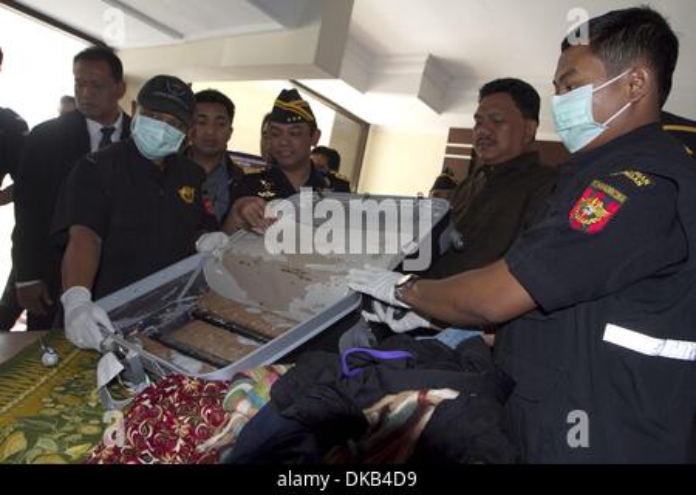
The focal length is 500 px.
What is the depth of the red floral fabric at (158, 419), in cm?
83.8
